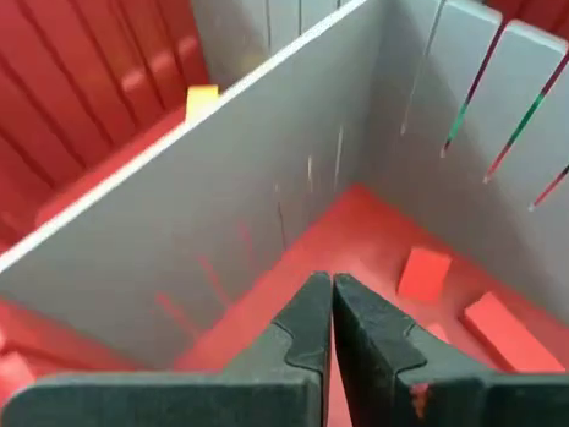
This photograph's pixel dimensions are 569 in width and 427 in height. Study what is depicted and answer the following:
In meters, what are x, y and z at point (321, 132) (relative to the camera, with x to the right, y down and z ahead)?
(0.023, -0.050, 0.246)

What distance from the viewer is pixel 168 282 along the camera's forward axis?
210 mm

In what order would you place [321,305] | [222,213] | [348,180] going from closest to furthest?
[321,305], [222,213], [348,180]

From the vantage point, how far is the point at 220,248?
0.234 metres

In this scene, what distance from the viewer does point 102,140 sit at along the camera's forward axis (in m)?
0.368

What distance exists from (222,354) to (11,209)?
213mm

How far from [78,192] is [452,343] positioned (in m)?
0.338

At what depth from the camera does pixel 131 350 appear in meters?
0.224

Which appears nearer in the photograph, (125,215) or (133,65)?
(125,215)

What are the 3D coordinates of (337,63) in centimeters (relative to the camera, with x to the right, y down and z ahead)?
(2.8, -8.0, 21.2)

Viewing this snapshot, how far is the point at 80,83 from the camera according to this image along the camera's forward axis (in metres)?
0.325

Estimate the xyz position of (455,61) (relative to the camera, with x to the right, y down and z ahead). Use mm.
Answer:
(92, -81, 210)

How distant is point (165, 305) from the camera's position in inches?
8.78

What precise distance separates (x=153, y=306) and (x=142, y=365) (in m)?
0.056

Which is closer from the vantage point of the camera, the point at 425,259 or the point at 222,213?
the point at 222,213

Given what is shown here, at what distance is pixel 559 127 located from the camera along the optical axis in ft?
0.628

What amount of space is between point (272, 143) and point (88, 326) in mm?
124

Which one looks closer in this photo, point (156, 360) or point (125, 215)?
point (125, 215)

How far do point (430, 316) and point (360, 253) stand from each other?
7.1 centimetres

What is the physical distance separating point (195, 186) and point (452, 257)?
22.6cm

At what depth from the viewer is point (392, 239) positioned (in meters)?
0.326

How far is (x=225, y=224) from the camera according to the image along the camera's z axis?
22.2 cm

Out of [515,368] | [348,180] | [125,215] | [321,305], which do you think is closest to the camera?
[321,305]
